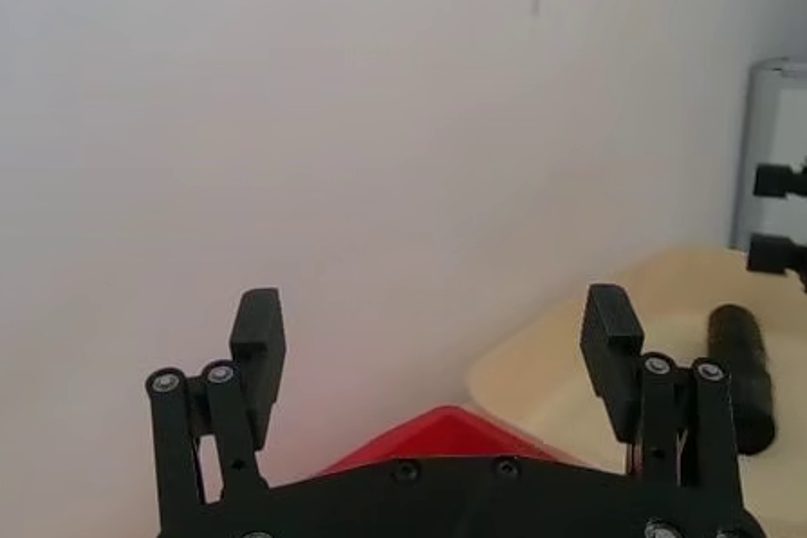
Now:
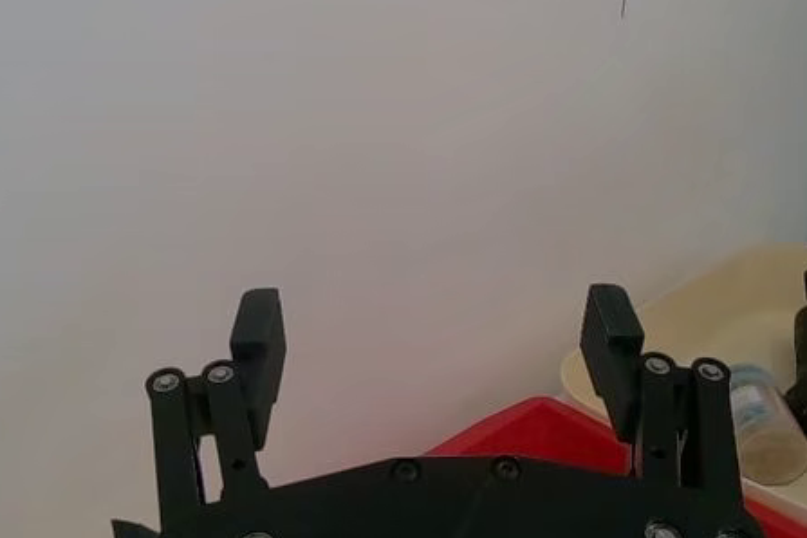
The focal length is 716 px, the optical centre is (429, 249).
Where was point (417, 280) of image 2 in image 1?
[320, 285]
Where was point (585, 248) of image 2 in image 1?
[498, 250]
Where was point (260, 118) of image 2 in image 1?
[140, 112]
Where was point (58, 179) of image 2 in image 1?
out of view
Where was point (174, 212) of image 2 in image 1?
[39, 213]
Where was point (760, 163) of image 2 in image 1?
[674, 165]
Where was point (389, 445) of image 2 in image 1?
[290, 458]
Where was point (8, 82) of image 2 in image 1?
out of view
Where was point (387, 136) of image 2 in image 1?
[284, 133]
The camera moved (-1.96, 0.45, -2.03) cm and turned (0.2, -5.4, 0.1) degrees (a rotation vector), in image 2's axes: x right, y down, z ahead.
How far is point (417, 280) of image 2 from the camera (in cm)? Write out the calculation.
Match in image 1: (320, 285)
Lens distortion: small
With the camera's turn undone = (320, 285) rotated by (-0.2, 5.4, -0.1) degrees = (388, 287)
Parallax in x = 388 - 417 = -29 px
Pixels from centre = 388 - 429 = -41 px
Depth = (focal length × move right - pixels from centre × move ahead) / parallax = (716 × (-1.96) - (-41) × (-2.03)) / (-29) = (-1403.36 - 83.23) / (-29) = -1486.59 / (-29) = 51.3 cm
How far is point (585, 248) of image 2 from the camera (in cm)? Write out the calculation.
Match in image 1: (498, 250)
Lens distortion: small
With the camera's turn undone = (498, 250) rotated by (-0.2, 5.4, -0.1) degrees = (567, 252)
Parallax in x = 567 - 585 = -18 px
Pixels from centre = 567 - 429 = 138 px
Depth = (focal length × move right - pixels from centre × move ahead) / parallax = (716 × (-1.96) - 138 × (-2.03)) / (-18) = (-1403.36 - (-280.14)) / (-18) = -1123.22 / (-18) = 62.4 cm
